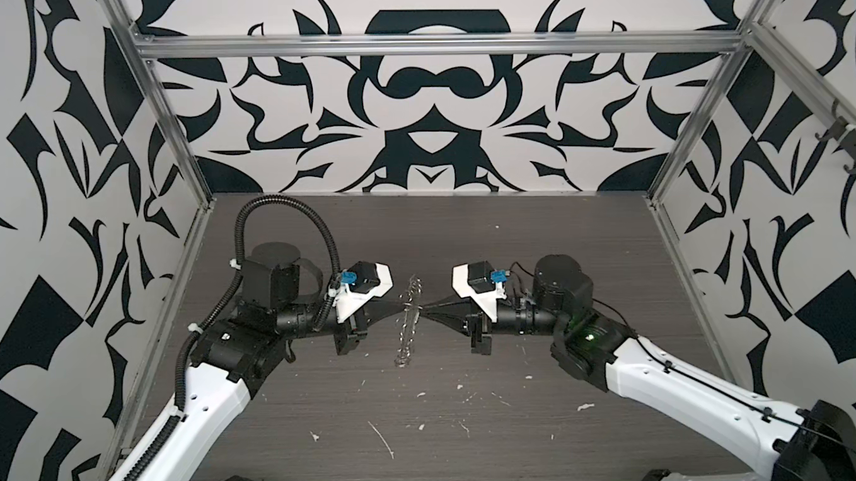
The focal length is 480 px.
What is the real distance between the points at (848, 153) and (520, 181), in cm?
64.6
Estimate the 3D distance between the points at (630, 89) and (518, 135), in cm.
25.8
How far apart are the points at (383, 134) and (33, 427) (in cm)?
84.6
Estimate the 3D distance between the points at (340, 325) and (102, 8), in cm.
75.0
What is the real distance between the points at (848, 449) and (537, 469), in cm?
47.5
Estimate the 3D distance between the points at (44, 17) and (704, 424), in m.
1.041
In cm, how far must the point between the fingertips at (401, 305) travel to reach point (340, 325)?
10.4
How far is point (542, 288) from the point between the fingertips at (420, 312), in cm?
17.9
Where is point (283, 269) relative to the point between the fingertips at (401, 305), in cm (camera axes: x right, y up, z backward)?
-13.5, 5.9, 13.2
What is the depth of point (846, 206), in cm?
73.7
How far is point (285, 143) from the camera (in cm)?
114.4
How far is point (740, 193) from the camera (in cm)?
97.3
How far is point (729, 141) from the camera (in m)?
1.010
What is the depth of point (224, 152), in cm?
117.1
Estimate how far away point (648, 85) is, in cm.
104.4
